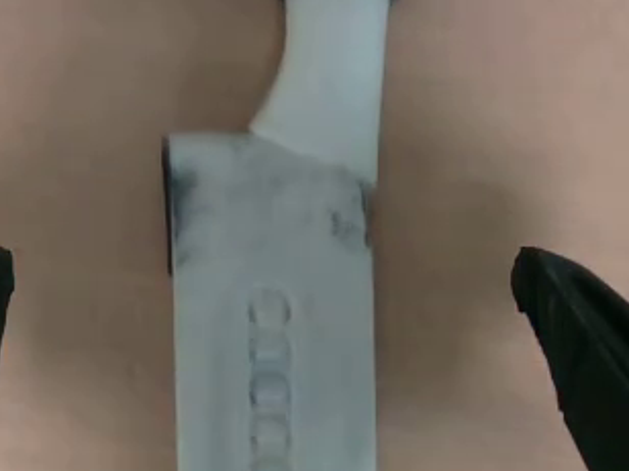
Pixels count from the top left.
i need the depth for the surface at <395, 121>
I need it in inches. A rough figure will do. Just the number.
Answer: 7
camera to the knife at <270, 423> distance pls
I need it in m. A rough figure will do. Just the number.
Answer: 0.16
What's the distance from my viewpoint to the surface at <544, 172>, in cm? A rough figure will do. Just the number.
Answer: 19
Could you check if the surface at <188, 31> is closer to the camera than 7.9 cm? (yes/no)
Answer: no
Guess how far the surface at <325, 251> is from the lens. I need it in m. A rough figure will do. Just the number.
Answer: 0.16
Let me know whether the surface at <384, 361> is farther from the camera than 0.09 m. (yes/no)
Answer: yes
